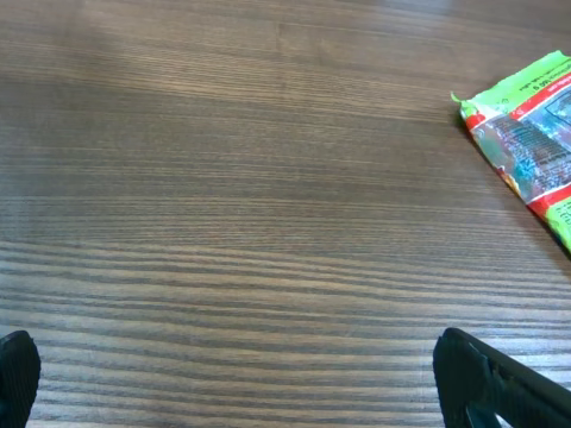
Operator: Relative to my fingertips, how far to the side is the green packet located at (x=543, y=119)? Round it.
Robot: right: 23 centimetres
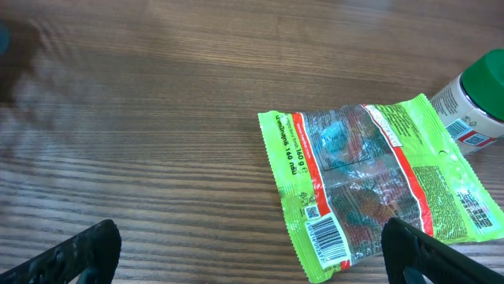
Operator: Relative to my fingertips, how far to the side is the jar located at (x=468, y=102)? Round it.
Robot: right: 19 centimetres
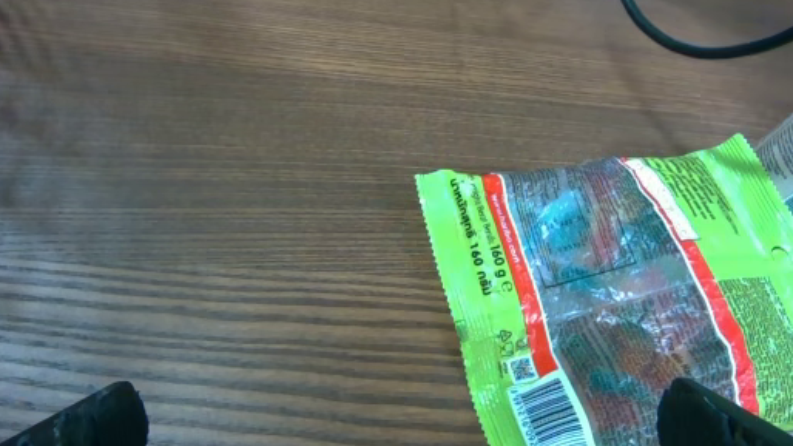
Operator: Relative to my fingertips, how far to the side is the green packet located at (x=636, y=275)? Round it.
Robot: right: 10 centimetres
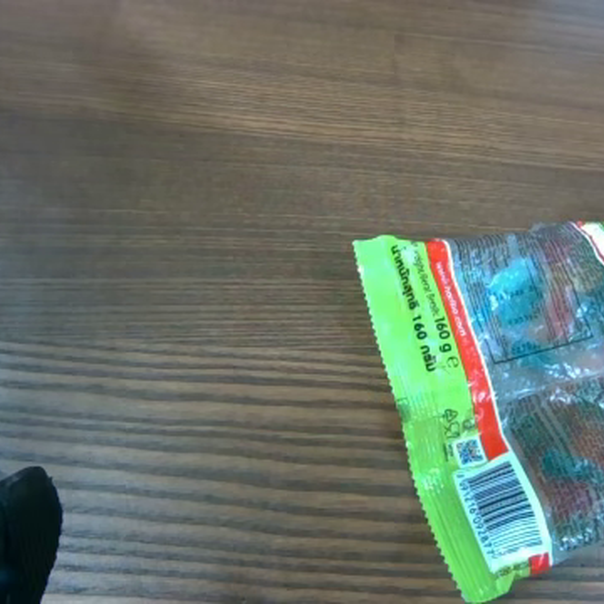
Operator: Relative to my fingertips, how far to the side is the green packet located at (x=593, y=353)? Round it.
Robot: right: 10 centimetres
